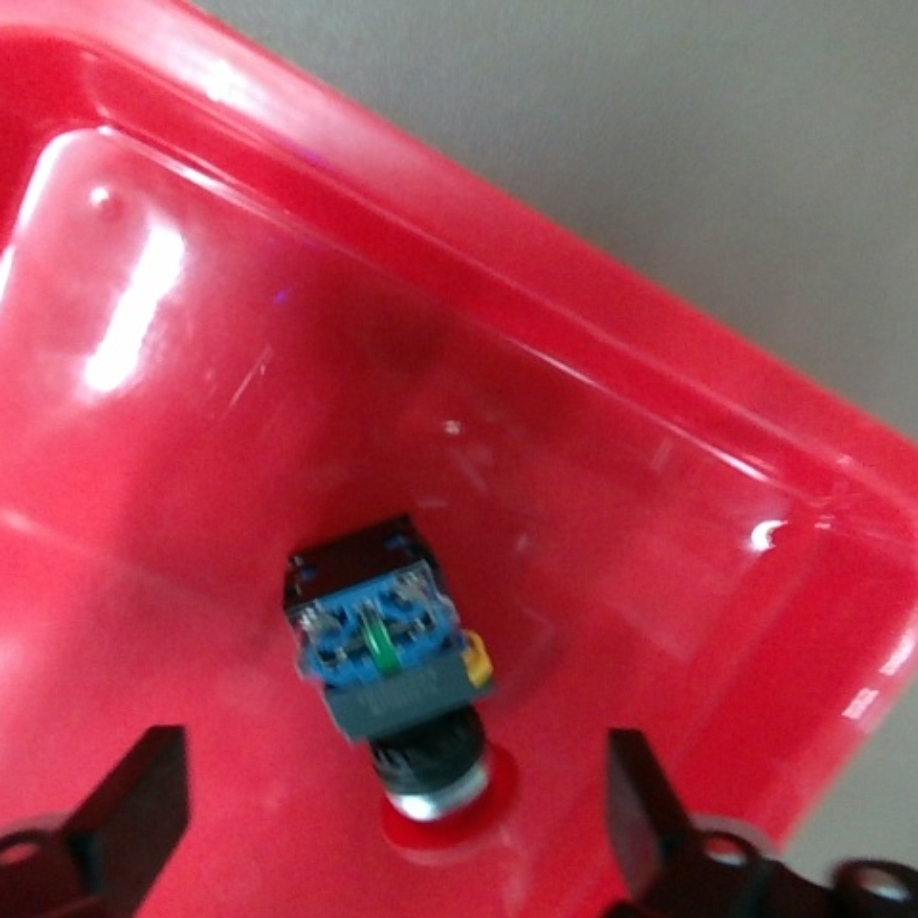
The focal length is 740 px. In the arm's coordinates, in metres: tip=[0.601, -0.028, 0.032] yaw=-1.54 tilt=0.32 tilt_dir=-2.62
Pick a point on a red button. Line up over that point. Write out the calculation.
Red button: at (391, 662)
Spot straight below the gripper: (397, 735)
Offset right in the image ≈ 0.000 m
Offset up in the image ≈ 0.020 m
Image right, in the arm's axes = (cos(yaw), sin(yaw)) = (cos(-1.54), sin(-1.54)) = (0.031, -1.000)
Image up, in the arm's axes = (-sin(yaw), cos(yaw)) = (1.000, 0.031)
Move = offset right * image right + offset up * image up = 0.000 * (0.031, -1.000) + 0.020 * (1.000, 0.031) = (0.020, 0.001) m
New position = tip + move = (0.601, -0.028) + (0.020, 0.001) = (0.621, -0.027) m
Distance to move = sqrt(0.020^2 + 0.001^2) = 0.02002 m
Lined up already (within 0.02 m)? 0.02002 >= 0.02, so no
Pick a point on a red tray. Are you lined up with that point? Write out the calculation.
Red tray: at (0, 498)
Spot straight below the gripper: (397, 735)
Offset right in the image ≈ -0.083 m
Offset up in the image ≈ 0.054 m
Image right, in the arm's axes = (cos(yaw), sin(yaw)) = (cos(-1.54), sin(-1.54)) = (0.031, -1.000)
Image up, in the arm's axes = (-sin(yaw), cos(yaw)) = (1.000, 0.031)
Move = offset right * image right + offset up * image up = -0.083 * (0.031, -1.000) + 0.054 * (1.000, 0.031) = (0.051, 0.085) m
New position = tip + move = (0.601, -0.028) + (0.051, 0.085) = (0.652, 0.057) m
Distance to move = sqrt(0.051^2 + 0.085^2) = 0.099 m
Lined up (within 0.02 m)? 0.099 >= 0.02, so no
